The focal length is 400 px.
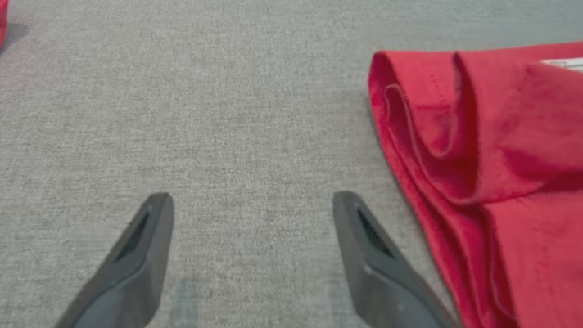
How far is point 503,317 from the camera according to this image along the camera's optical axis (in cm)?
11.6

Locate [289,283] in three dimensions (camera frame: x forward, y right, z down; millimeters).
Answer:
(126, -1, 38)

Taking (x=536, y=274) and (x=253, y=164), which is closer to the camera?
(x=536, y=274)

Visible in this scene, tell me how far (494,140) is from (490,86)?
1.7 cm

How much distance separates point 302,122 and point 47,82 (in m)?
0.127

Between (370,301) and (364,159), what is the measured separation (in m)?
0.086

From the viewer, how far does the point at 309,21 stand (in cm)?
23.2

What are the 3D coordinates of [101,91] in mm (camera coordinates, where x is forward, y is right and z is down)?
(185, -90, -35)

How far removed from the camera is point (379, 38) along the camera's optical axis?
219 mm

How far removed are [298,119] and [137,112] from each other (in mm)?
72

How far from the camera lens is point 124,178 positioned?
0.492 ft

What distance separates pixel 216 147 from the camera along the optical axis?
16.2 centimetres

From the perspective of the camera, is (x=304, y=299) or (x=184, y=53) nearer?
(x=304, y=299)

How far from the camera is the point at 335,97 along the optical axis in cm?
18.5

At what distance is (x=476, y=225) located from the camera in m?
0.129

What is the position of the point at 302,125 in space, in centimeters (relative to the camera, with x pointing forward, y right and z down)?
(17.2, 0.5, -1.6)

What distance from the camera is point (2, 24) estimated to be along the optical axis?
210 mm

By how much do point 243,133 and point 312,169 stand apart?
0.034 metres

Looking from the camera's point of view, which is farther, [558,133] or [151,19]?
[151,19]

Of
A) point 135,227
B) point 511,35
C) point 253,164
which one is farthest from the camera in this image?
point 511,35

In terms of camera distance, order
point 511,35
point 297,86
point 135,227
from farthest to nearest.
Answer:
1. point 511,35
2. point 297,86
3. point 135,227

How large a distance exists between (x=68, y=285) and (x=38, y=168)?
5.6 centimetres

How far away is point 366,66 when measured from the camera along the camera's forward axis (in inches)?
7.92
